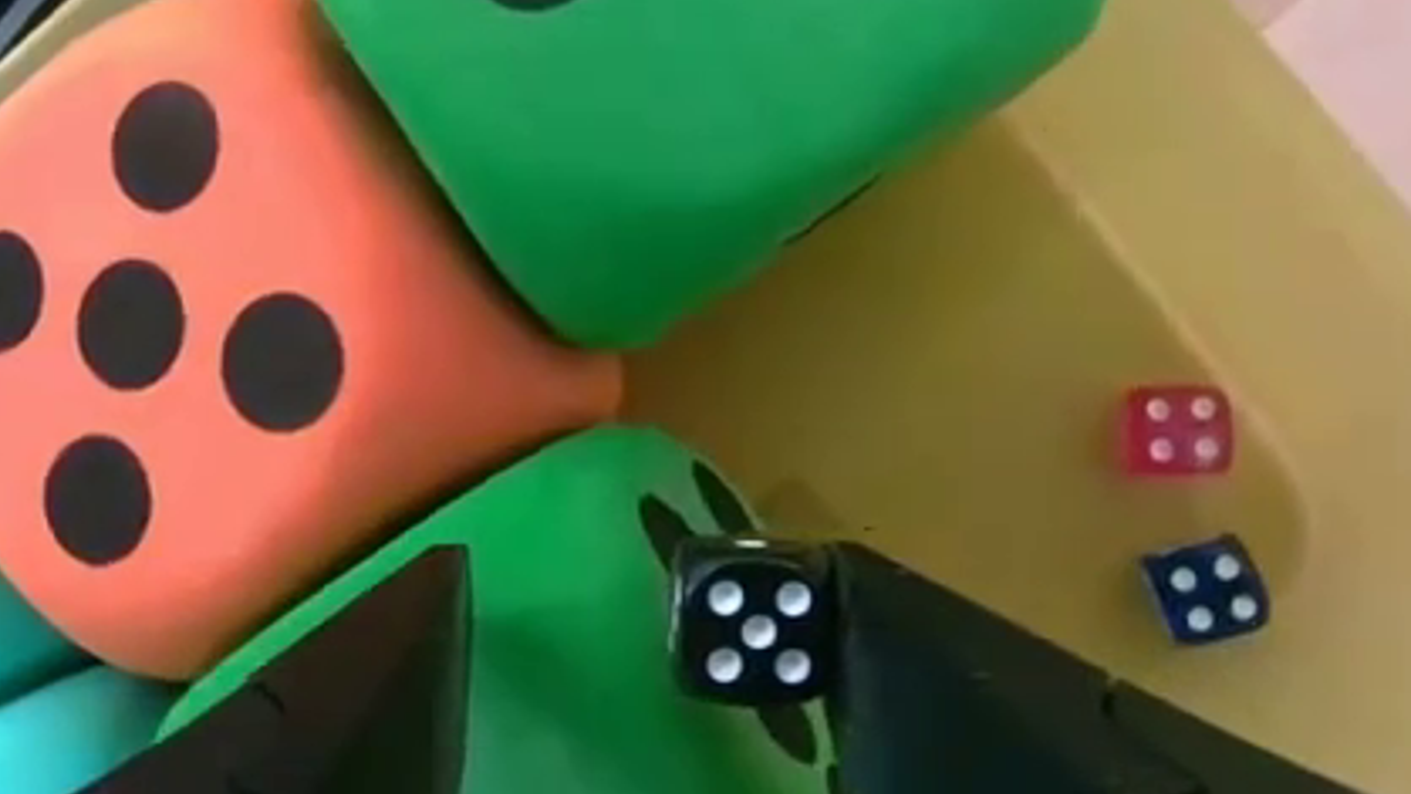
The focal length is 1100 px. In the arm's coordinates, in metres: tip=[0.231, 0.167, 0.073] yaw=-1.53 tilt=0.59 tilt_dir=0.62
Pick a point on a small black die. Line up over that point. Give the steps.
Small black die: pixel (754, 623)
Where the gripper would land: (662, 580)
Error right in the picture ≈ 0.012 m
Error up in the picture ≈ -0.003 m
Picture right, in the arm's axes = (cos(yaw), sin(yaw)) = (cos(-1.53), sin(-1.53)) = (0.041, -0.999)
Picture up, in the arm's axes = (-sin(yaw), cos(yaw)) = (0.999, 0.041)
Move = error right × picture right + error up × picture up = 0.012 × (0.041, -0.999) + (-0.003) × (0.999, 0.041) = (-0.003, -0.012) m
New position = tip + move = (0.231, 0.167) + (-0.003, -0.012) = (0.228, 0.155) m
Length of the move = √((-0.003)² + (-0.012)²) = 0.012 m
Lined up before moving (within 0.02 m)? 0.012 < 0.02, so yes
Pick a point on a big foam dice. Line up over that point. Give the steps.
Big foam dice: pixel (190, 329)
Where the gripper would land: (662, 580)
Error right in the picture ≈ -0.059 m
Error up in the picture ≈ 0.029 m
Picture right, in the arm's axes = (cos(yaw), sin(yaw)) = (cos(-1.53), sin(-1.53)) = (0.041, -0.999)
Picture up, in the arm's axes = (-sin(yaw), cos(yaw)) = (0.999, 0.041)
Move = error right × picture right + error up × picture up = -0.059 × (0.041, -0.999) + 0.029 × (0.999, 0.041) = (0.027, 0.060) m
New position = tip + move = (0.231, 0.167) + (0.027, 0.060) = (0.258, 0.227) m
Length of the move = √(0.027² + 0.060²) = 0.066 m
Lined up before moving (within 0.02 m)? 0.066 ≥ 0.02, so no
